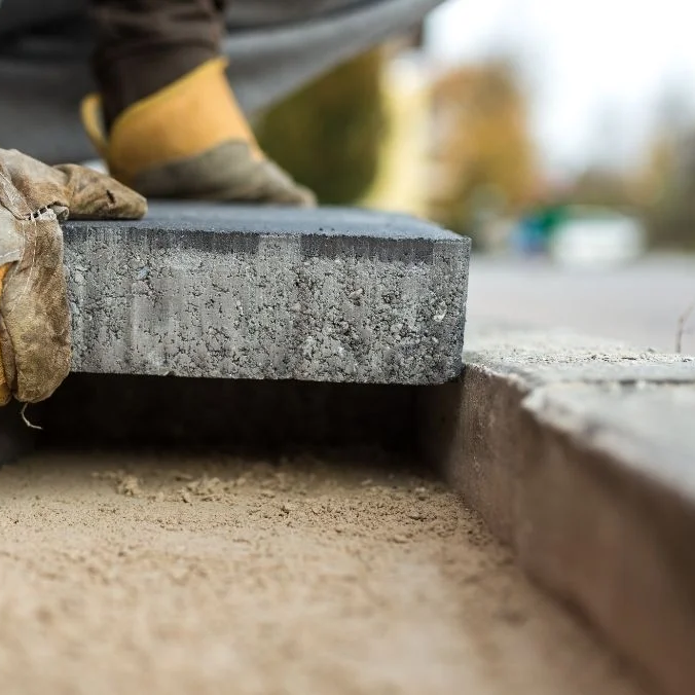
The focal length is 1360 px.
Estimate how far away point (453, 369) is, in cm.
70.3
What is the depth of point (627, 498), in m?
0.53
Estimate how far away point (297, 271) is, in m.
0.70
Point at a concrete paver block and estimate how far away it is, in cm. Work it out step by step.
Pixel: (269, 295)
Edges: (69, 291), (465, 299)
Apparent size = √((465 − 69)² + (299 − 291)²) = 396 px
Real size ≈ 20.4 cm
Depth = focal length × real size / apparent size = 1360 × 20.4 / 396 = 70.1 cm
